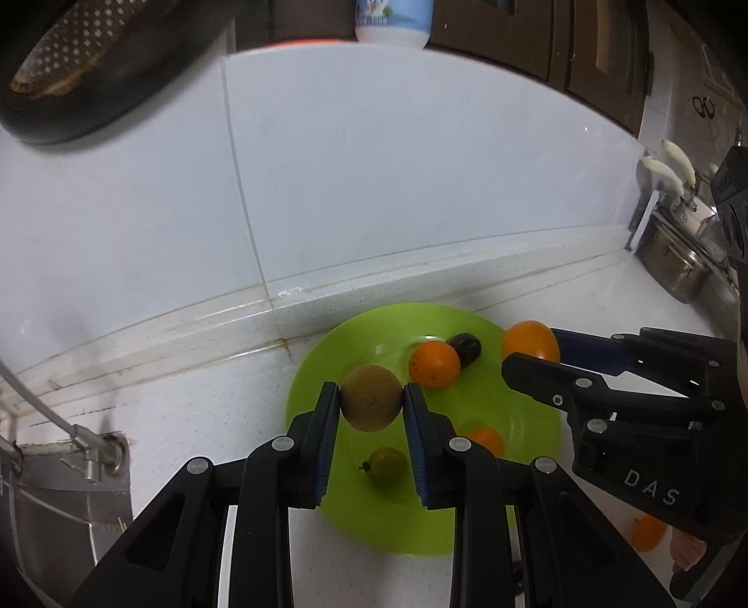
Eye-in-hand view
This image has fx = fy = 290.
[request] which is bigger, the green fruit located at <385, 467> or the orange located at <435, 362>, in real life?
[reply] the orange
[request] The green plate located at <391, 520> is the target. Does the dark fruit located at <466, 345> need to go farther from the camera or closer to it to reach it? Answer with one word.
[reply] closer
[request] Up or down in the image: which way must the green fruit located at <385, 467> move to reach the orange located at <435, 362>?
[reply] up
[request] If the dark fruit located at <466, 345> marks the destination, how far should the green fruit located at <385, 467> travel left/right, up/down and forward/back as the camera sees it?
[reply] 7.0 cm to the right; 7.2 cm up; 6.5 cm forward
[request] Compared with the green plate located at <391, 520>, is the dark fruit located at <466, 345> down or up in the picture?
[reply] up
